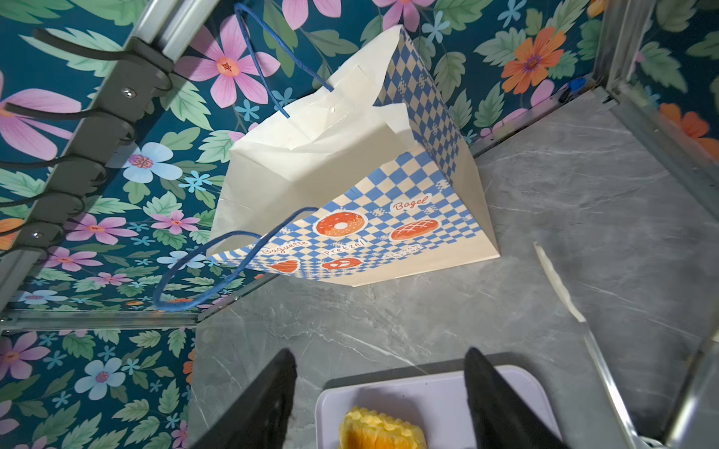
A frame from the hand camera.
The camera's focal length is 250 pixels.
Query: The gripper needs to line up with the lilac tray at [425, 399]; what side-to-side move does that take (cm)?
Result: Lining my fingers up with the lilac tray at [425, 399] takes a sideways move of 7.6 cm to the right.
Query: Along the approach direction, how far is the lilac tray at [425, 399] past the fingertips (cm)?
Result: Along where the gripper points, the separation between its tips and the lilac tray at [425, 399] is 16.0 cm.
